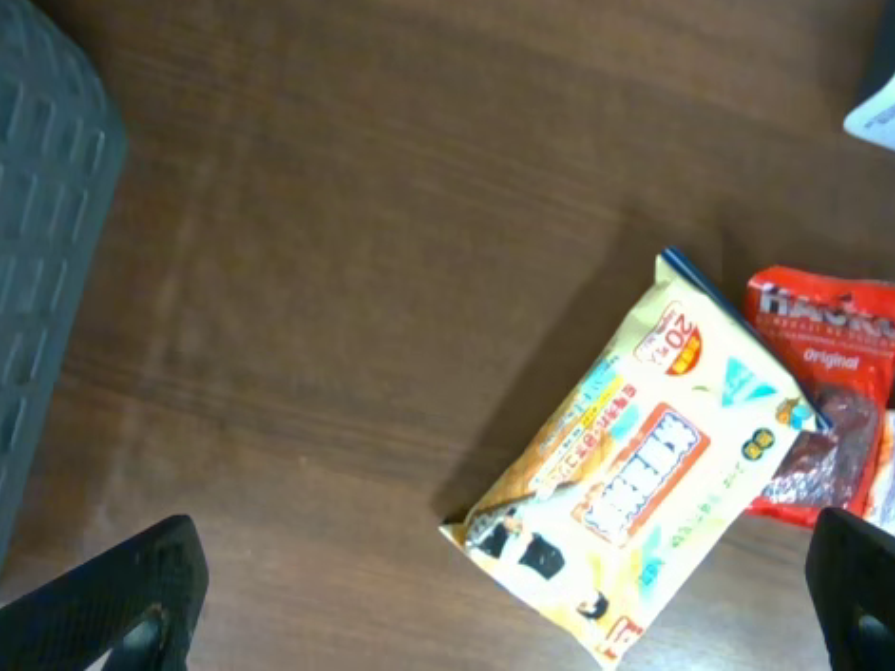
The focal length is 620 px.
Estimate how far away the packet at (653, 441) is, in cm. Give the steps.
True span ~ 19.8 cm
Endpoints: (522, 598), (748, 329)
Span in pixels = sqrt((748 - 522)**2 + (598 - 329)**2) = 351 px
Depth = focal length * true span / span in pixels = 620 * 19.8 / 351 = 35.0 cm
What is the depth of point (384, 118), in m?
0.37
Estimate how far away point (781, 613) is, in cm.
39.8
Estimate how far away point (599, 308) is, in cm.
38.1
